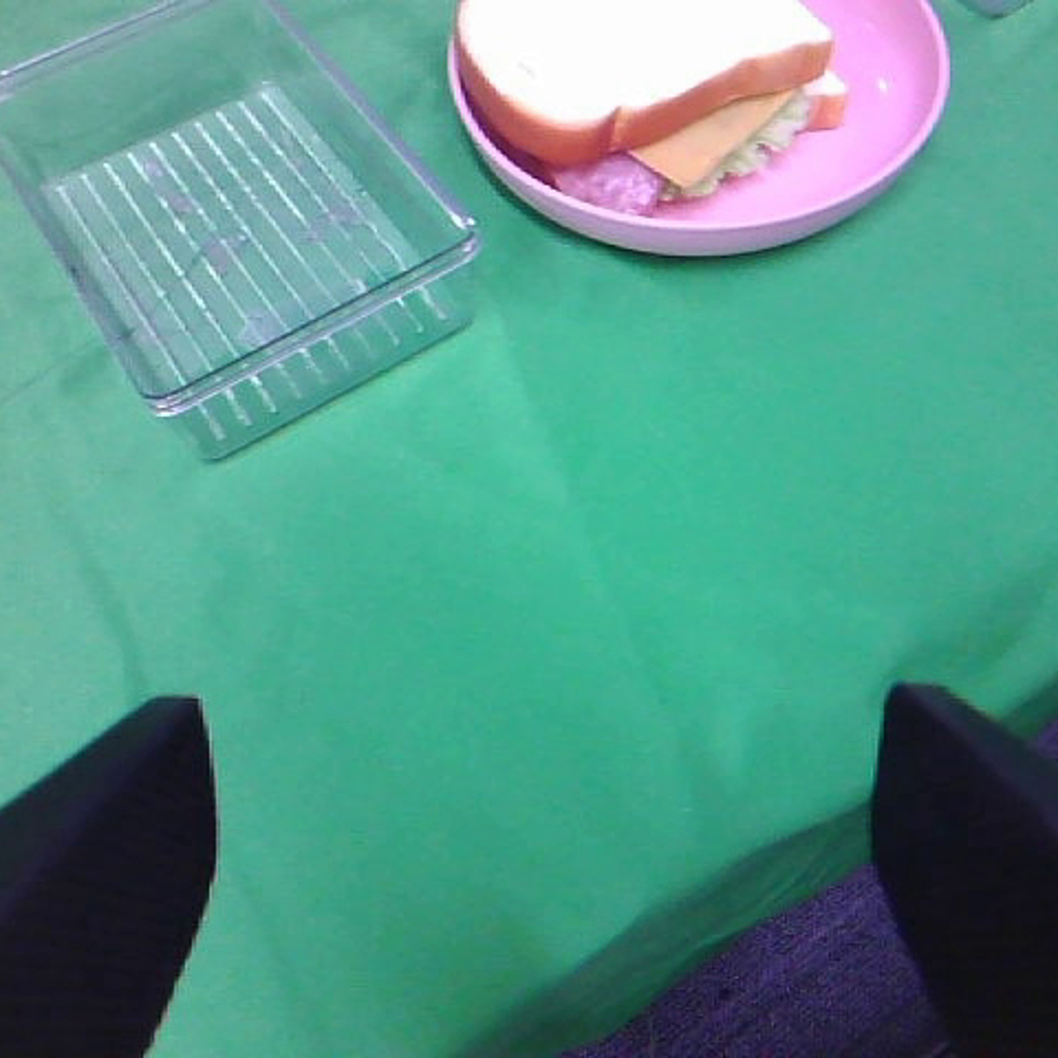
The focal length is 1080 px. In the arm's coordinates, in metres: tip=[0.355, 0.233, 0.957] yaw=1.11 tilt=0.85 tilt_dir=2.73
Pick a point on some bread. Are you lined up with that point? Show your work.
Bread: at (576, 78)
Spot straight below the gripper: (558, 949)
Gap right in the image ≈ 0.007 m
Gap up in the image ≈ 0.309 m
Image right, in the arm's axes = (cos(yaw), sin(yaw)) = (cos(1.11), sin(1.11)) = (0.445, 0.896)
Image up, in the arm's axes = (-sin(yaw), cos(yaw)) = (-0.896, 0.445)
Move = gap right × image right + gap up × image up = 0.007 × (0.445, 0.896) + 0.309 × (-0.896, 0.445) = (-0.274, 0.144) m
Target = tip + move = (0.355, 0.233) + (-0.274, 0.144) = (0.081, 0.377) m
Distance to move = √((-0.274)² + 0.144²) = 0.310 m
Lined up (within 0.02 m)? 0.310 ≥ 0.02, so no
